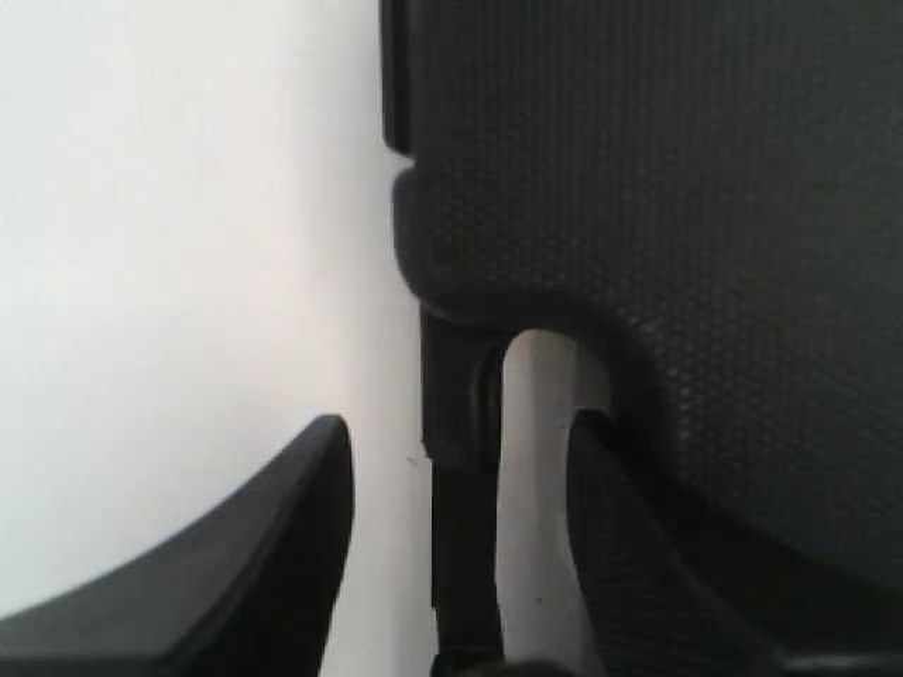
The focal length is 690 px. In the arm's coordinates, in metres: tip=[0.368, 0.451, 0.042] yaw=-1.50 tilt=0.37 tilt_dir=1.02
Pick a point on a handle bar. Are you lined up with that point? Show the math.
Handle bar: at (459, 552)
Going straight down, the gripper lands at: (483, 469)
Error right in the picture ≈ -0.007 m
Error up in the picture ≈ -0.023 m
Picture right, in the arm's axes = (cos(yaw), sin(yaw)) = (cos(-1.50), sin(-1.50)) = (0.071, -0.997)
Picture up, in the arm's axes = (-sin(yaw), cos(yaw)) = (0.997, 0.071)
Move = error right × picture right + error up × picture up = -0.007 × (0.071, -0.997) + (-0.023) × (0.997, 0.071) = (-0.023, 0.005) m
Goal = tip + move = (0.368, 0.451) + (-0.023, 0.005) = (0.345, 0.456) m
Length of the move = √((-0.023)² + 0.005²) = 0.024 m
Lined up (within 0.02 m)? 0.024 ≥ 0.02, so no
